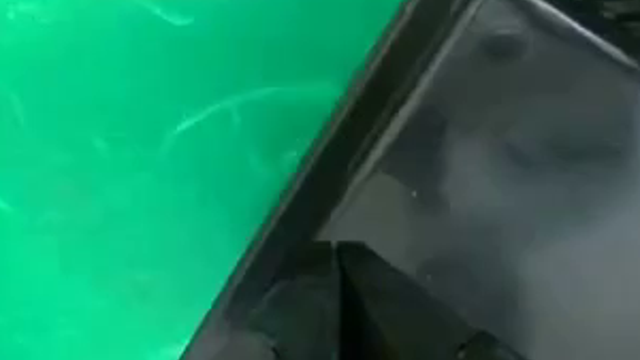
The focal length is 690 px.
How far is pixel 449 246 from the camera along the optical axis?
0.147 metres

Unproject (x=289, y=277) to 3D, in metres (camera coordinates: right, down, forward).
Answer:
(-0.004, 0.013, 0.091)

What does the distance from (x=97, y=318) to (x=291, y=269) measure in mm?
86

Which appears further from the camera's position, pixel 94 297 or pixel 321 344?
pixel 94 297

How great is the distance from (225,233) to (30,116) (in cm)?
4.9

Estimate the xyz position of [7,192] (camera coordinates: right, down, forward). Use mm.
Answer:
(-71, 3, 151)

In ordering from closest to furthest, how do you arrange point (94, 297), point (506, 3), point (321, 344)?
point (321, 344) → point (506, 3) → point (94, 297)

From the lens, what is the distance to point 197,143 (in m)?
0.146

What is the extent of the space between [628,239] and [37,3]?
130 millimetres

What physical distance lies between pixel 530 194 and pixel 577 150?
1.3 centimetres

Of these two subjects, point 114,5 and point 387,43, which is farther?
point 114,5

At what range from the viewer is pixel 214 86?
0.465 ft

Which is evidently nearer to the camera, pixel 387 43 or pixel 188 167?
pixel 387 43

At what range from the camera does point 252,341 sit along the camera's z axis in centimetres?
7.2

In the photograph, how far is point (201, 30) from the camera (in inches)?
5.42

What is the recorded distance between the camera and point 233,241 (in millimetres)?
154

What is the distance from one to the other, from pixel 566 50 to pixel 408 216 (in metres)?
0.044

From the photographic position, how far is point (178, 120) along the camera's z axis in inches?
5.69

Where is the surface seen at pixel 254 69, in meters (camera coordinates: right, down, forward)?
(-0.014, -0.023, 0.140)

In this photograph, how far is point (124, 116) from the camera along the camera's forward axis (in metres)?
0.145

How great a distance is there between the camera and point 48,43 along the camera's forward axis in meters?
0.139

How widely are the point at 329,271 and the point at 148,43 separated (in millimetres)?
71

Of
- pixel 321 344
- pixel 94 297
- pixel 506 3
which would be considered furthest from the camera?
pixel 94 297
